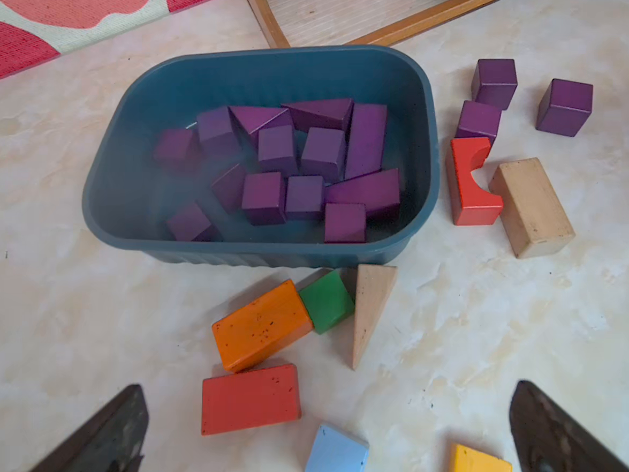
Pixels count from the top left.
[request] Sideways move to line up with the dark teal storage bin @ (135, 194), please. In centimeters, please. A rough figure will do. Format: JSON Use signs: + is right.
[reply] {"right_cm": -15}
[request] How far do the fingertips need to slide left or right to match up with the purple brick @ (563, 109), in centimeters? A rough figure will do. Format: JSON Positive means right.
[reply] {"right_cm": 19}
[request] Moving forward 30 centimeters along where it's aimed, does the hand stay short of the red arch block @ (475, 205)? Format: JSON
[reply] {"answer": false}
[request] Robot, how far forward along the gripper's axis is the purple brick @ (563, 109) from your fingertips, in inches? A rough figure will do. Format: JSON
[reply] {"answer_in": 8}
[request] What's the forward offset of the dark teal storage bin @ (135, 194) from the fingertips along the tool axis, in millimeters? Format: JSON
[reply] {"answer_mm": 201}
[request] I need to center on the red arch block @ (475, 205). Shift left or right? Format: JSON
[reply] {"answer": "right"}
